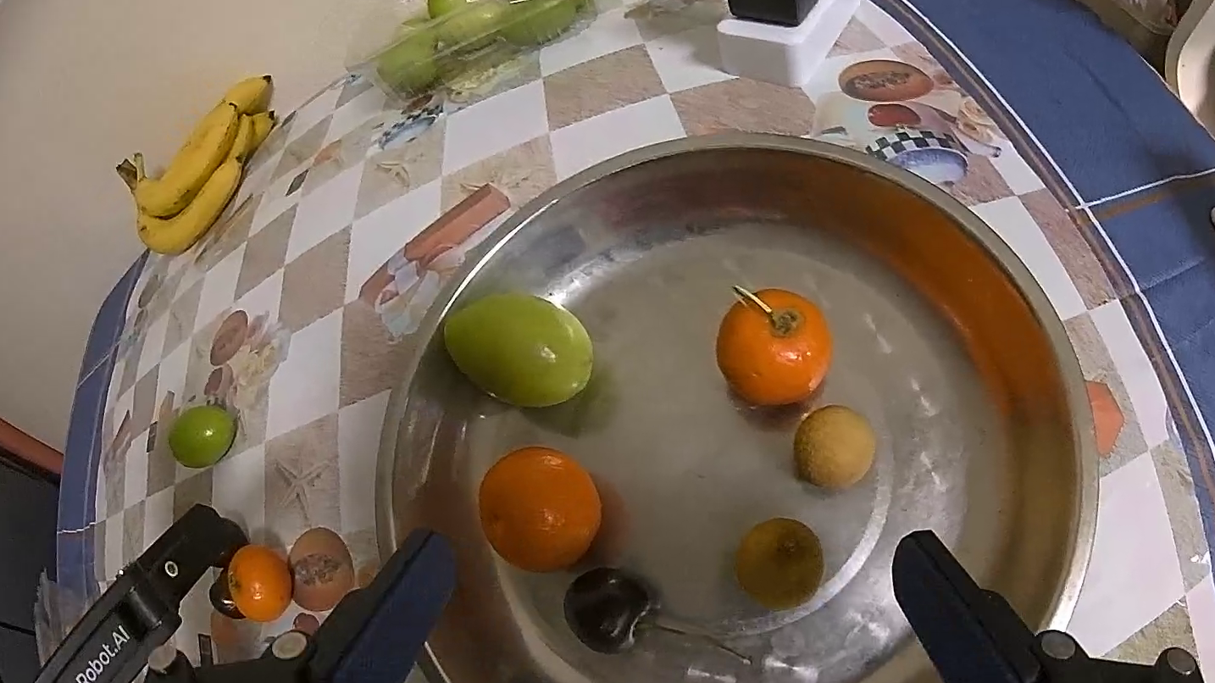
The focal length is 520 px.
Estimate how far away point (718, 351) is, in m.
0.16
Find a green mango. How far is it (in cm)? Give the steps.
Location: (518, 350)
Edge pixels: (518, 291), (518, 407)
Size in pixels = 407 - 291 = 116 px
Physical size: about 4.0 cm
Depth = focal length * physical size / size in pixels = 520 * 4.0 / 116 = 17.9 cm
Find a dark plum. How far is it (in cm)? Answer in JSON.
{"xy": [607, 608], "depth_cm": 14.6}
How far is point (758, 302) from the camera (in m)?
0.15
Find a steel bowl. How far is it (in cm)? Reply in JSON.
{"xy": [1037, 346], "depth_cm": 13.5}
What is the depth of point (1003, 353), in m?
0.15
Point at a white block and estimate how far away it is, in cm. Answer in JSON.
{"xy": [796, 52], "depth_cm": 21.2}
